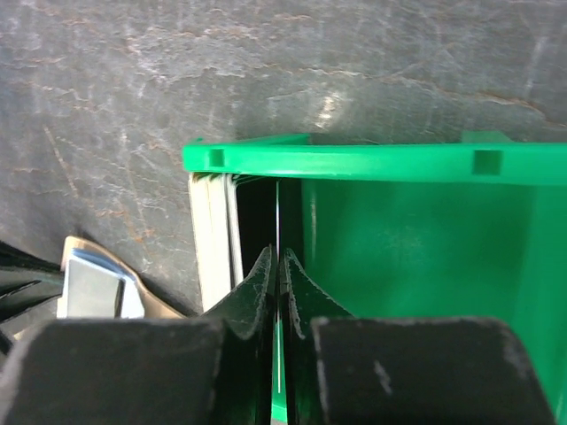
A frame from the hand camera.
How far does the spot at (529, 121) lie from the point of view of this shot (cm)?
Approximately 14.9 cm.
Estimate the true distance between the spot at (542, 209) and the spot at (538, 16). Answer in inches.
I'd say 3.1 in.
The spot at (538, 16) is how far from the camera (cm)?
I'd estimate 13.9 cm.
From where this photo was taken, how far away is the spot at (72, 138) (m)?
Approximately 0.293 m.
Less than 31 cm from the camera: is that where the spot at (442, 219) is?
Yep
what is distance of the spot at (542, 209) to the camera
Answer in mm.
153 mm, roughly.
